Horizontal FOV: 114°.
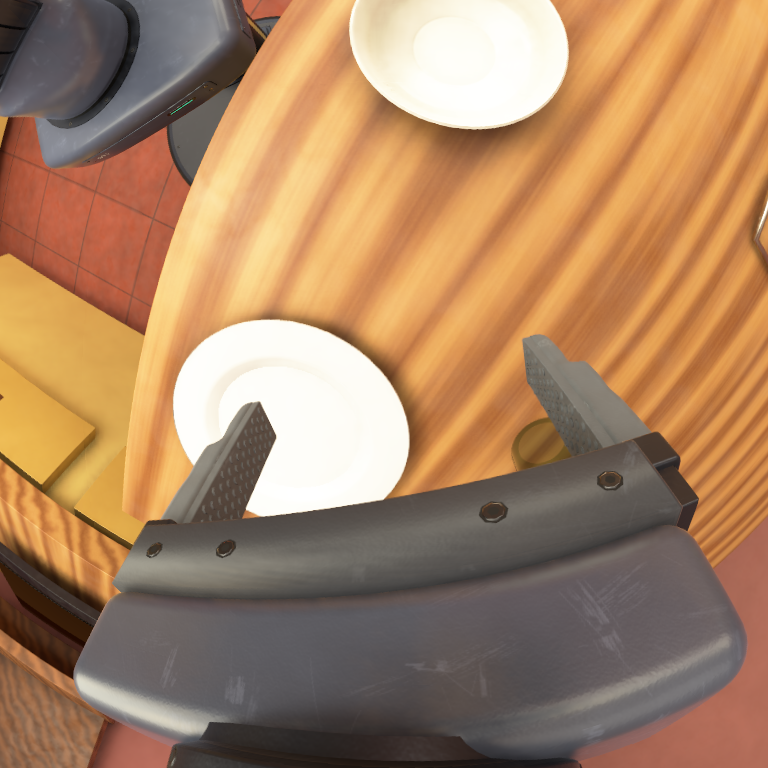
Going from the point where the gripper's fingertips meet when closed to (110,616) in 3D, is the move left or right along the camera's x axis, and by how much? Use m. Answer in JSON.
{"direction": "left", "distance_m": 0.056}

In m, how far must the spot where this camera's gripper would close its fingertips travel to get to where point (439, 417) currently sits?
0.241

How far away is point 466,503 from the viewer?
6.2 centimetres

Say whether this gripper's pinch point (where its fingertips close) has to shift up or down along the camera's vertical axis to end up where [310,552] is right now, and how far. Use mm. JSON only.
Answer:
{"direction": "down", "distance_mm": 26}

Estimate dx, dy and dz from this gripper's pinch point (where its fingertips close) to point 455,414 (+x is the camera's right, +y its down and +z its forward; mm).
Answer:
(70, 28, 230)

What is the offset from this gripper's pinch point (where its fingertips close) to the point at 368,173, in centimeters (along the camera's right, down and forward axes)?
(-1.6, -17.6, 12.7)

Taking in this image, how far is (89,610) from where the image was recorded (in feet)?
1.863

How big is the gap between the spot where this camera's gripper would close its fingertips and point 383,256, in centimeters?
19.5

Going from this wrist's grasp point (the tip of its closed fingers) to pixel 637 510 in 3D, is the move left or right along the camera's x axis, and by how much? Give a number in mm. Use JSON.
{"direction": "right", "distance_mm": 36}

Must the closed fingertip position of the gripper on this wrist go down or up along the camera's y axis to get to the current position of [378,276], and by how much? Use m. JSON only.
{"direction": "up", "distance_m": 0.096}

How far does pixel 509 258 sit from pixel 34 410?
1.115m

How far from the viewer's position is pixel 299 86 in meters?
0.247

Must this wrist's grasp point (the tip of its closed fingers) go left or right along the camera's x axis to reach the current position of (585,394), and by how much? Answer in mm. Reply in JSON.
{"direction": "right", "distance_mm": 54}

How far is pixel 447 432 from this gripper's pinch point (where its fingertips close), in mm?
254

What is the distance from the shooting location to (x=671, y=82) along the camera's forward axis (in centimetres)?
21.1

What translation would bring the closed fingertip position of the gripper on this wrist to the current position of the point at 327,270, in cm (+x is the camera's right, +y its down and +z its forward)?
(-5.2, -10.2, 16.7)

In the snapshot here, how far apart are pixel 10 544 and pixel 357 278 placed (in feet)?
3.620

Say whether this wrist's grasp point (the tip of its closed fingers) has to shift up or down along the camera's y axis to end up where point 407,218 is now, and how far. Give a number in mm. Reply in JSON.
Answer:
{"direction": "up", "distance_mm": 141}

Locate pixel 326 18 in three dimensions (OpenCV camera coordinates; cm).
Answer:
(-4.8, -30.5, 21.5)

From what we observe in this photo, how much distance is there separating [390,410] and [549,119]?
306mm
